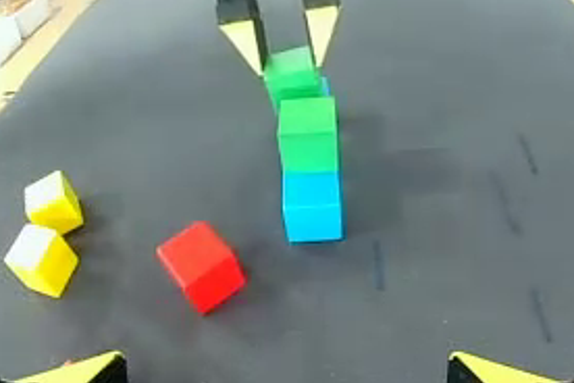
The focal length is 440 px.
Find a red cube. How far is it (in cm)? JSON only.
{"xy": [198, 261], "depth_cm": 21.0}
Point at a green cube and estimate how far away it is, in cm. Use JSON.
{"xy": [310, 142], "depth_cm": 22.2}
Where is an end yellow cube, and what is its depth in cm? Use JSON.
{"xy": [50, 198], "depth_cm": 25.1}
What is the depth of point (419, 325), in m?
0.205
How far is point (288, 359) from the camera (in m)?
0.202
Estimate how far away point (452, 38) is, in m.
0.383
